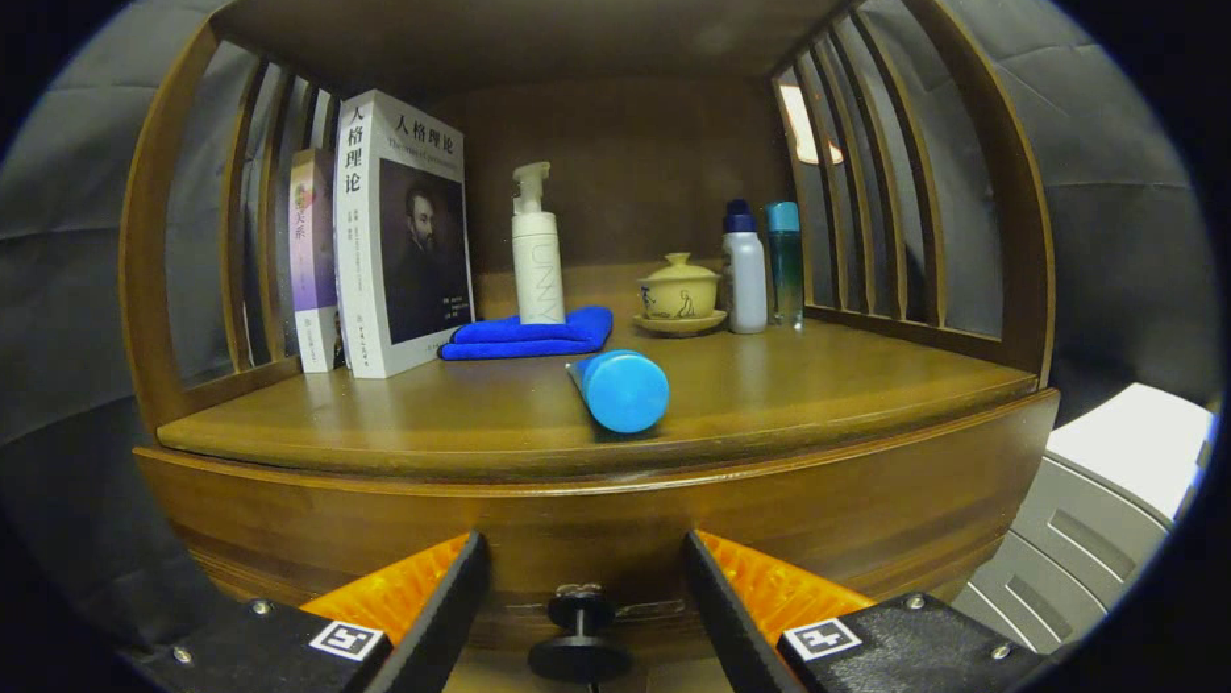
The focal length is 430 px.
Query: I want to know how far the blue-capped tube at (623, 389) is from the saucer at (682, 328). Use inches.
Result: Around 9 inches, point to point.
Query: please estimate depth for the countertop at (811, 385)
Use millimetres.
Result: Somewhere near 200 millimetres.
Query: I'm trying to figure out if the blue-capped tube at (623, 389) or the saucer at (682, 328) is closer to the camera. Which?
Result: Looks like the blue-capped tube.
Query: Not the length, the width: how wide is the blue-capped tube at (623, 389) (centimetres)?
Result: The blue-capped tube at (623, 389): about 3 centimetres.
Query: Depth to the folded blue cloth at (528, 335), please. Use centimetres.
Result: Maybe 35 centimetres.
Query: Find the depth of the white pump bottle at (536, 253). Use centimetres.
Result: 38 centimetres.
